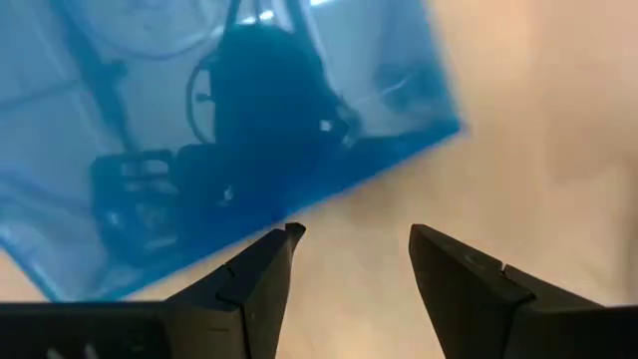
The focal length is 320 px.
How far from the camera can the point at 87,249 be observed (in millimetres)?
106

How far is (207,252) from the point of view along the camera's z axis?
0.366ft

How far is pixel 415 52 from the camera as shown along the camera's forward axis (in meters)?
0.10

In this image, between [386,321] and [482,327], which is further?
[386,321]

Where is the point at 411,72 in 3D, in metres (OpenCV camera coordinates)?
(0.029, -0.035, 0.103)

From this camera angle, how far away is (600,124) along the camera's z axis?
4.61 inches

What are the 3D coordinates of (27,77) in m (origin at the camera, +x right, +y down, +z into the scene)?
(-0.082, -0.029, 0.090)

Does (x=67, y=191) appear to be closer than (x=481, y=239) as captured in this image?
Yes

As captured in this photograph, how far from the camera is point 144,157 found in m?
0.10

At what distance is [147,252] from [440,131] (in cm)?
10.7

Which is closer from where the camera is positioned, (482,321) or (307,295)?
(482,321)

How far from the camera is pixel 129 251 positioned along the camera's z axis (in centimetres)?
10.8

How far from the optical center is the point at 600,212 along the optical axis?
12.8cm

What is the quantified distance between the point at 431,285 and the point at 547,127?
0.07 m

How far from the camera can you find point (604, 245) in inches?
5.24

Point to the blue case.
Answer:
(199,130)

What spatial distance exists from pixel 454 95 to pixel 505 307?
70 mm

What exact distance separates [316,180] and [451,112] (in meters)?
0.05
